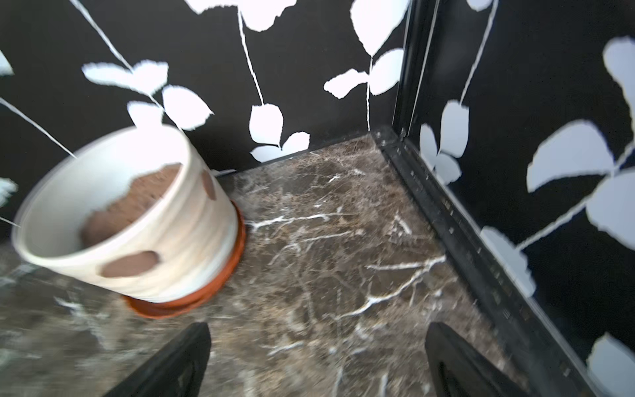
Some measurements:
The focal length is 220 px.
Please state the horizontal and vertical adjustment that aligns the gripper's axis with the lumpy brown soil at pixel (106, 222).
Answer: Left: 29.7 cm, down: 7.4 cm.
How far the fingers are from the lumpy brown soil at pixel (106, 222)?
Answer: 36.9 cm.
